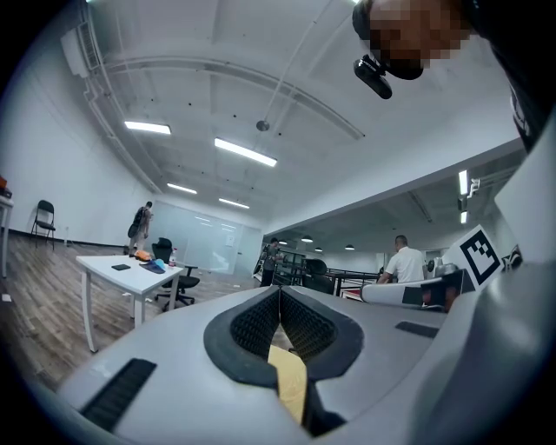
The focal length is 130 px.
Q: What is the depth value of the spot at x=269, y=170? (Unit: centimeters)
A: Approximately 410.0 cm
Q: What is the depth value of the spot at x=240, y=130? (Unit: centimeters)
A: Approximately 271.1 cm
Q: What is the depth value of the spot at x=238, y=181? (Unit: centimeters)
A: Approximately 497.3 cm
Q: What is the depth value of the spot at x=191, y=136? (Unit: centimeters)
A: Approximately 287.2 cm
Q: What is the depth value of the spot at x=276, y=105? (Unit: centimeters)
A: Approximately 200.8 cm
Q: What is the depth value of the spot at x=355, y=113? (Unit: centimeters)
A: Approximately 169.0 cm
